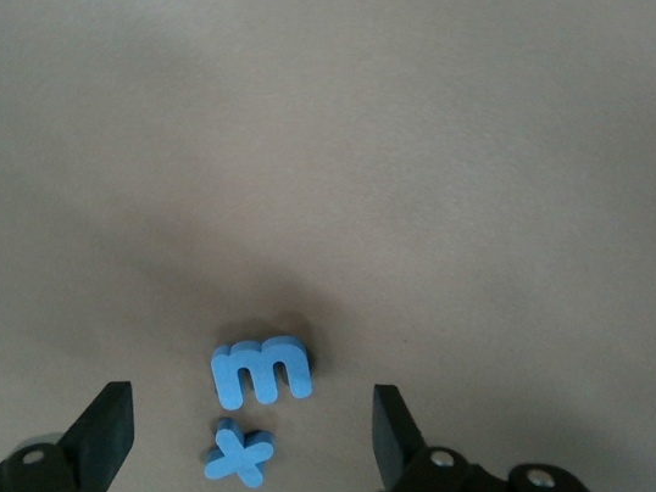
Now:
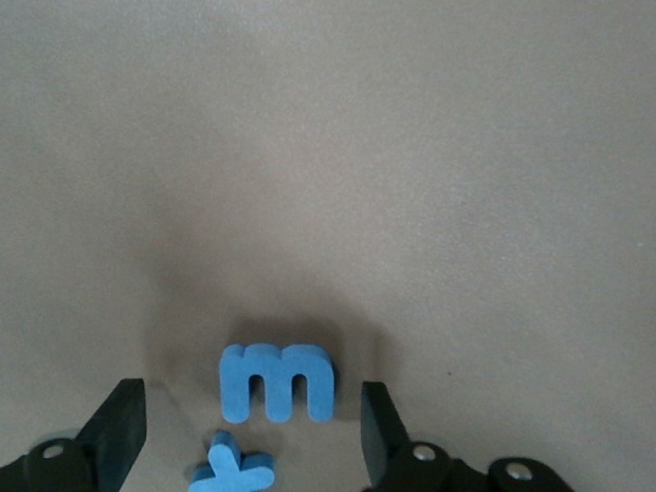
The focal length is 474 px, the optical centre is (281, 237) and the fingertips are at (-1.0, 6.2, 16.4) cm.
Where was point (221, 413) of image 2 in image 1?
[219, 403]
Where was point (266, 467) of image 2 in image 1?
[265, 441]
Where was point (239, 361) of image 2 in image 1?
[227, 358]
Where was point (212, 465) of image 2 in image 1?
[221, 447]
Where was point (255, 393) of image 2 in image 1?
[245, 382]
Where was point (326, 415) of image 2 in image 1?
[306, 391]
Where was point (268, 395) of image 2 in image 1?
[256, 382]
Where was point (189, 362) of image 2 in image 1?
[180, 355]
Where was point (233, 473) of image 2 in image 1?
[239, 451]
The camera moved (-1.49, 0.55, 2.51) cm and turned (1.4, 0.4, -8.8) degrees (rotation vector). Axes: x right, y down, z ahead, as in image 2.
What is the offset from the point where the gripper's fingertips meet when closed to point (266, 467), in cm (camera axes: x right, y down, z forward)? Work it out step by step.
In image 1: (265, 441)
Lens distortion: small
Without the rotation = (265, 441) rotated by (-1.4, -0.4, 8.8) degrees = (229, 450)
Shift in x = 229 - 266 = -37 px
Pixels from centre = 229 - 281 = -52 px
Depth = (focal length × move right - pixels from centre × move ahead) / shift = (474 × (-1.49) - (-52) × 2.51) / (-37) = (-706.26 - (-130.52)) / (-37) = -575.74 / (-37) = 15.6 cm
Right of the camera = (x - centre x) × depth / focal length = (266 - 281) × 15.6 / 474 = -0.5 cm
Down from the camera = (y - centre y) × depth / focal length = (467 - 237) × 15.6 / 474 = 7.6 cm
Offset = (right, down, depth) - fingertips = (-0.5, 7.6, 15.6) - (-1.0, 6.2, 16.4) = (0.5, 1.4, -0.8) cm
Is that point where the fingertips would close? maybe
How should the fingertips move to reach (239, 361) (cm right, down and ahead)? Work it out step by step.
In image 1: (227, 358)
Lens distortion: small
Without the rotation = (227, 358) rotated by (-1.4, -0.4, 8.8) degrees = (204, 360)
Shift in x = 204 - 239 = -35 px
Pixels from centre = 204 - 281 = -77 px
Depth = (focal length × move right - pixels from centre × move ahead) / shift = (474 × (-1.49) - (-77) × 2.51) / (-35) = (-706.26 - (-193.27)) / (-35) = -512.99 / (-35) = 14.7 cm
Right of the camera = (x - centre x) × depth / focal length = (239 - 281) × 14.7 / 474 = -1.3 cm
Down from the camera = (y - centre y) × depth / focal length = (361 - 237) × 14.7 / 474 = 3.8 cm
Offset = (right, down, depth) - fingertips = (-1.3, 3.8, 14.7) - (-1.0, 6.2, 16.4) = (-0.3, -2.4, -1.7) cm
Is that point where the fingertips would close? no
